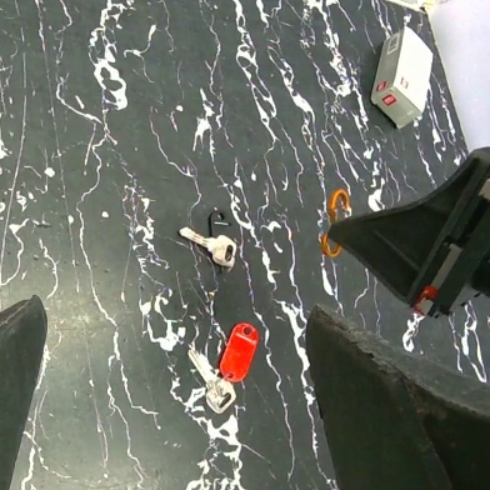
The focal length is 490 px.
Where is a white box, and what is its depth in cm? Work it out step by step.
Pixel: (400, 91)
Endpoints: (378, 72), (429, 83)
Apparent size = sqrt((429 - 378)^2 + (83 - 72)^2) = 52 px
Actual size: about 6.4 cm
Distance from the camera = focal length * actual size / apparent size = 490 * 6.4 / 52 = 60.3 cm
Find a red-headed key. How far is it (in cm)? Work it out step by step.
Pixel: (239, 354)
Endpoints: (229, 380), (249, 325)
Apparent size = sqrt((249 - 229)^2 + (380 - 325)^2) = 59 px
Actual size: about 4.8 cm
Distance from the camera = focal length * actual size / apparent size = 490 * 4.8 / 59 = 39.9 cm
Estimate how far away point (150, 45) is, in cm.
41.9
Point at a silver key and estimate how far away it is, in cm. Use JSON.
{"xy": [219, 394], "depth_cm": 37.0}
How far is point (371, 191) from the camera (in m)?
0.533
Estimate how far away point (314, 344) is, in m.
0.138
